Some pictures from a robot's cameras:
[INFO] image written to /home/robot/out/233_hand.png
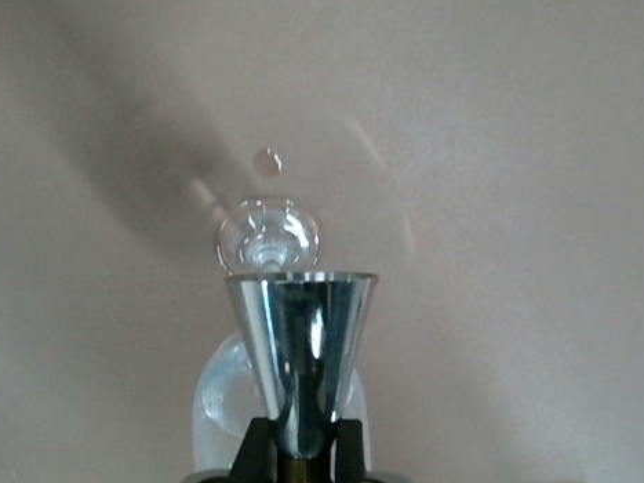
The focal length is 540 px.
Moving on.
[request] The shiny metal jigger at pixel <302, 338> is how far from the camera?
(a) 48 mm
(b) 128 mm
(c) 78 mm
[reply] (b)
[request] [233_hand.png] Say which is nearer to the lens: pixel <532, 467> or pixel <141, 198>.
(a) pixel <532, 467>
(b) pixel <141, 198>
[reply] (b)
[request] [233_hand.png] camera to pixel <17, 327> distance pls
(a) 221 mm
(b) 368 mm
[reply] (b)
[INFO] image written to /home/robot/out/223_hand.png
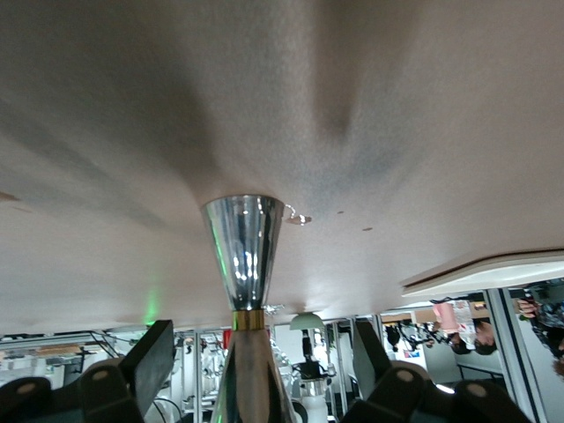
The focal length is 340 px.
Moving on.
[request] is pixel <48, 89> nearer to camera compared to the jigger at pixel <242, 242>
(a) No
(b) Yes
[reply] (b)
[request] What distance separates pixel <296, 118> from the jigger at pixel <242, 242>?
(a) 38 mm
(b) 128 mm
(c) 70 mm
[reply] (c)
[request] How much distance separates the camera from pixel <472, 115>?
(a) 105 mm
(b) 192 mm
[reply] (a)
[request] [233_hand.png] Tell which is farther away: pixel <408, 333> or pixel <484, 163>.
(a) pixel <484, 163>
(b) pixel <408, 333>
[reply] (b)
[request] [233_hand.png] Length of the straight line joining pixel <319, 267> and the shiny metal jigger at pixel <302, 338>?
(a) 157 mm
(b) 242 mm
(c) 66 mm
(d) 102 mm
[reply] (b)
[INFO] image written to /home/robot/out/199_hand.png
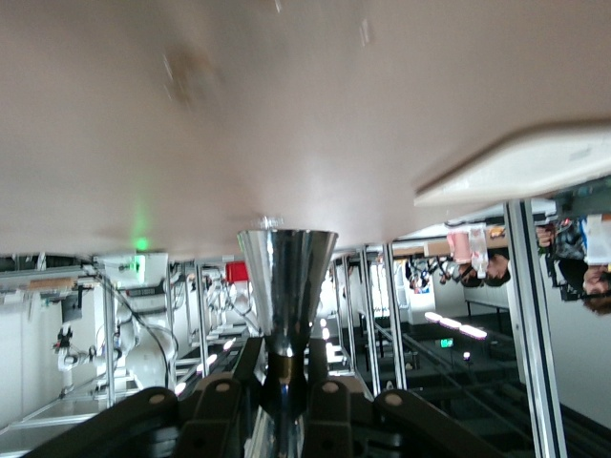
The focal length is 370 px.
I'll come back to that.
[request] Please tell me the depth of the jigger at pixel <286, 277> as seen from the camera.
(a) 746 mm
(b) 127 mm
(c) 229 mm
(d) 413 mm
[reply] (b)
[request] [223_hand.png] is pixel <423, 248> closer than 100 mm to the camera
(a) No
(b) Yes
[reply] (a)
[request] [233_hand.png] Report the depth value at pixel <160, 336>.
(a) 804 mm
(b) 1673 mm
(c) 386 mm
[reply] (c)
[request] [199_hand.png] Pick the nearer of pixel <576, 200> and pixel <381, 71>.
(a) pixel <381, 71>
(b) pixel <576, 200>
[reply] (a)
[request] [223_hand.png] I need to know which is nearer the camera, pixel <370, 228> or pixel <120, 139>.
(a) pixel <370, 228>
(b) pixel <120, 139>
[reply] (b)
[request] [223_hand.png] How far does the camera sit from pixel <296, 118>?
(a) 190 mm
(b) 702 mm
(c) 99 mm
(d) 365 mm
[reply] (c)
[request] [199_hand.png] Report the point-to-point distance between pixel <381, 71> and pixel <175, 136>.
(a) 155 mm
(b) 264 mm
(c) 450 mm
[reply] (a)
